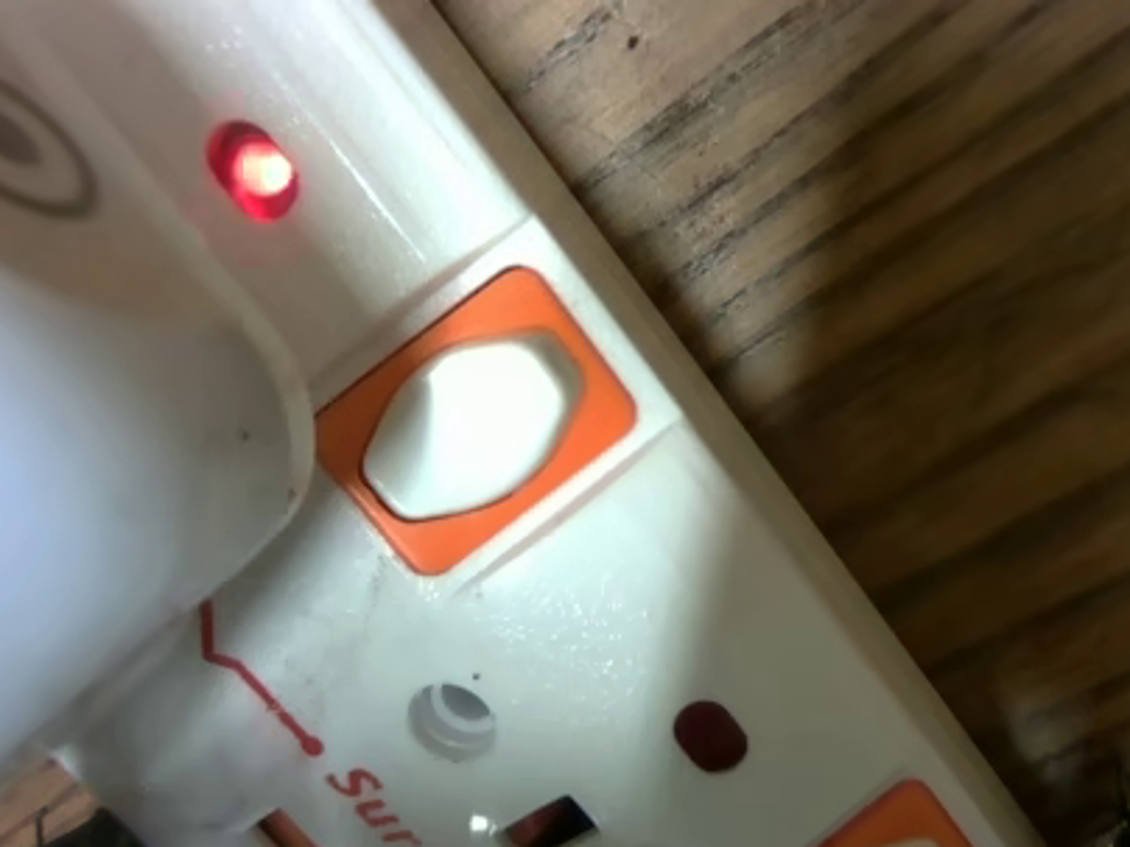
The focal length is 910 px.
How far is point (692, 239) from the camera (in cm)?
8.5
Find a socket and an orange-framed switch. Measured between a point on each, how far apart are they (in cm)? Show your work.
Socket: at (639, 644), depth ≈ 7.4 cm
Orange-framed switch: at (474, 420), depth ≈ 6.9 cm
Difference in the image plane ≈ 2.2 cm
Depth difference = 7.4 - 6.9 = 0.5 cm
Distance = √(difference in the image plane² + depth difference²) = √(2.2² + 0.5²) = 2.3 cm
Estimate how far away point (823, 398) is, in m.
0.089
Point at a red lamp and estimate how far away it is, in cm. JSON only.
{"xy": [258, 169], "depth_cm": 6.4}
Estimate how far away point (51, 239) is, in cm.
4.3
